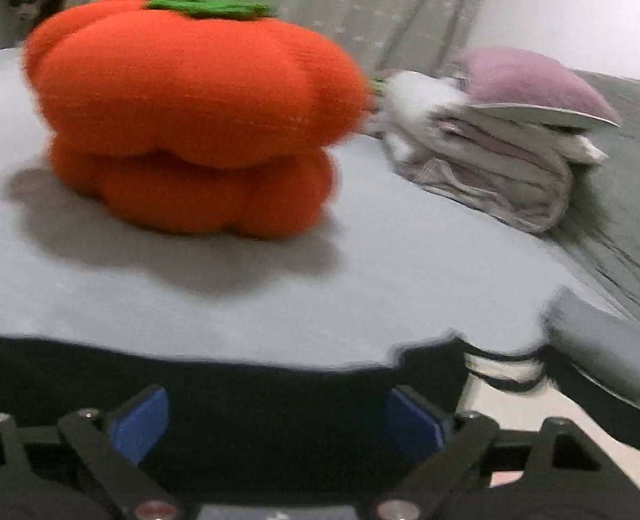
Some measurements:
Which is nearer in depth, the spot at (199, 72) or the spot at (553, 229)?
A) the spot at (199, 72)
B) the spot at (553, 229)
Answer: A
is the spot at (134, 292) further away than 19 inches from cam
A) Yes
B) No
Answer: B
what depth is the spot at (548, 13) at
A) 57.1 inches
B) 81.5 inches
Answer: A
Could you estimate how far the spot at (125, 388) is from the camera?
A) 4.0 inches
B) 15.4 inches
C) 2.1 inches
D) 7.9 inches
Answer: D
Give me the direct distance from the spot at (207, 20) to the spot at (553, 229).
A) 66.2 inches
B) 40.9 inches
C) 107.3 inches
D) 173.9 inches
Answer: B
